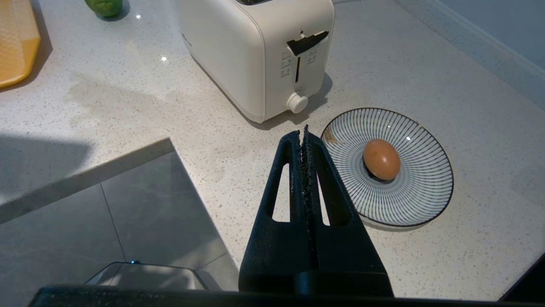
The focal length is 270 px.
Q: What's the minimum gripper opening that fits around the egg?
(A) 0.092 meters
(B) 0.043 meters
(C) 0.432 meters
(D) 0.200 meters
A: (B)
